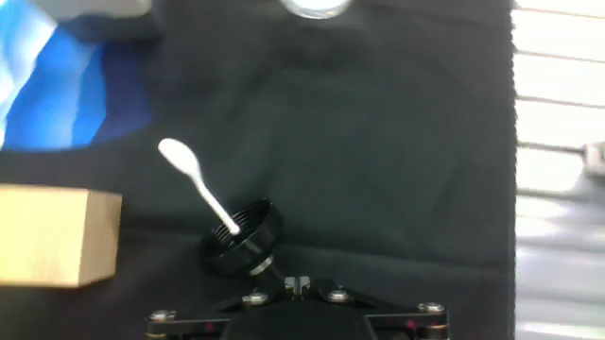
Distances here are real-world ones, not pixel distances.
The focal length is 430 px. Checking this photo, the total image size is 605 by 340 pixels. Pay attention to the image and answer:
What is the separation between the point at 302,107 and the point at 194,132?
9.0cm

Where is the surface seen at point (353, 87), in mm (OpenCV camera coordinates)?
(40, -66, 358)

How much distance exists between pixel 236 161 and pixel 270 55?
94 millimetres

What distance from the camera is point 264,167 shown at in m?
0.34

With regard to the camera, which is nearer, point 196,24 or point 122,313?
point 122,313

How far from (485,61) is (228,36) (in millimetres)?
220

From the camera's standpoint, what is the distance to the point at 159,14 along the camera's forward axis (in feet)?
1.12

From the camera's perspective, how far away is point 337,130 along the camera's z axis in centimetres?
35.2

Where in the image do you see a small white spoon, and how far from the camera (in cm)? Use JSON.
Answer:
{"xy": [197, 182], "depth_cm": 28.6}

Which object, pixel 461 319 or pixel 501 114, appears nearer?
pixel 461 319

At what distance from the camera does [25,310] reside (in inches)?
12.52

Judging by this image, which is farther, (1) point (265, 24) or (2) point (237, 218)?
(1) point (265, 24)

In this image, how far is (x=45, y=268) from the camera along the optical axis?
267 millimetres

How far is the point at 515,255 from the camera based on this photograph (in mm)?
351

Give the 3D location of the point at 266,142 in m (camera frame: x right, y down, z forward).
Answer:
(-0.032, -0.019, 0.347)

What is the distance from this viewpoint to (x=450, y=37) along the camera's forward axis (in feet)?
1.21

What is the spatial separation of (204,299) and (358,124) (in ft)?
0.61

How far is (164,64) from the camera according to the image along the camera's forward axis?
1.143ft
